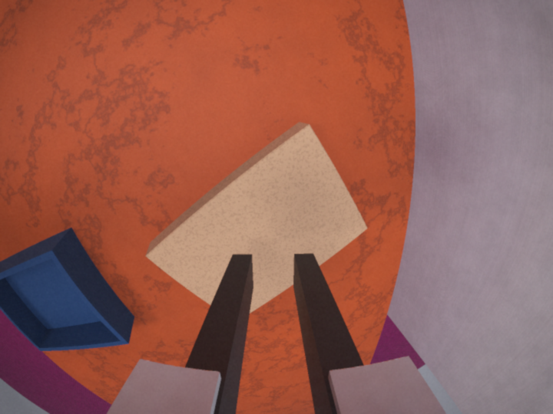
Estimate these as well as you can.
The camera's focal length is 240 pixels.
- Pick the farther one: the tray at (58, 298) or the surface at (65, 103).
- The tray at (58, 298).
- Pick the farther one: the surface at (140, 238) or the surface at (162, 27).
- The surface at (140, 238).
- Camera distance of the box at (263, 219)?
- 16.8 cm.
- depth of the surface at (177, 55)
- 12.6 cm.
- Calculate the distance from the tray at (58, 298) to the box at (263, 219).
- 24.4 cm.
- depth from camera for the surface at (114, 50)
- 11.0 cm.
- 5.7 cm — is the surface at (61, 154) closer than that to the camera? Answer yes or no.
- No.
